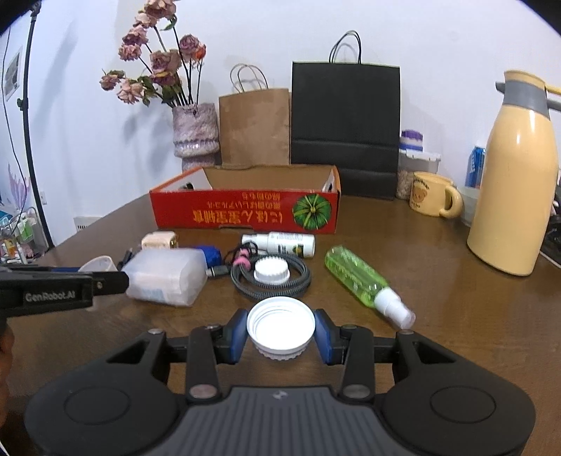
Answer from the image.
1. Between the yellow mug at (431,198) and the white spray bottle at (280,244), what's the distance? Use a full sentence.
Taking depth into account, the yellow mug at (431,198) and the white spray bottle at (280,244) are 36.1 centimeters apart.
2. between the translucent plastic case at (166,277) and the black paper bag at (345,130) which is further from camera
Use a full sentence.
For the translucent plastic case at (166,277) versus the black paper bag at (345,130), the deeper object is the black paper bag.
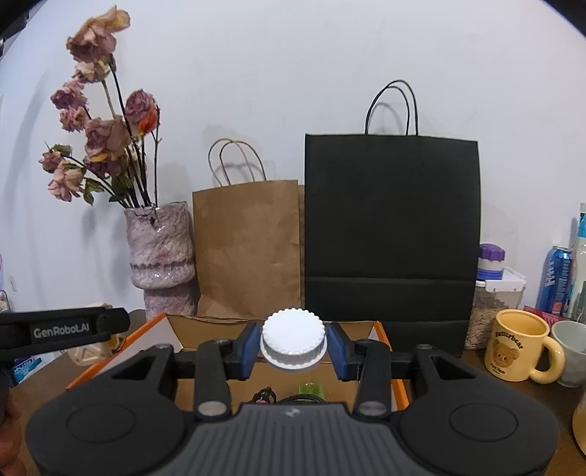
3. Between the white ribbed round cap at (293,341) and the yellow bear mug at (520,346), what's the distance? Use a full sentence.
Taking depth into account, the white ribbed round cap at (293,341) and the yellow bear mug at (520,346) are 33.5 centimeters apart.
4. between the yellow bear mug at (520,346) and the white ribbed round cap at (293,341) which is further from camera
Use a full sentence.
For the yellow bear mug at (520,346) versus the white ribbed round cap at (293,341), the deeper object is the yellow bear mug.
